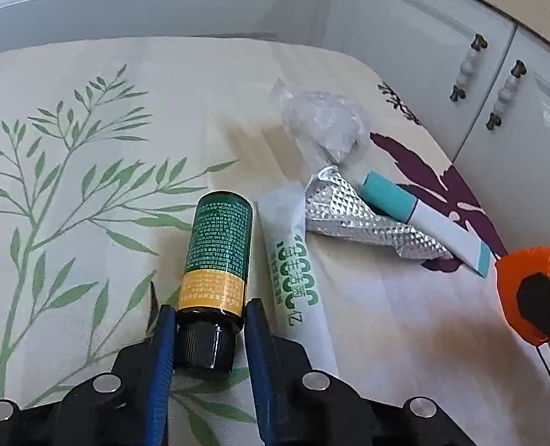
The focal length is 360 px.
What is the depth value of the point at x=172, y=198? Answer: 0.167 metres
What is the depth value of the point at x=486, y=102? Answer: 0.455 metres
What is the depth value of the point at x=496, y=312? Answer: 0.160 metres
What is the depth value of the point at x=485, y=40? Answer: 0.410 metres
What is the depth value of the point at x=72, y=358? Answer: 0.106 metres
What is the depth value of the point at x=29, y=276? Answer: 0.121 metres
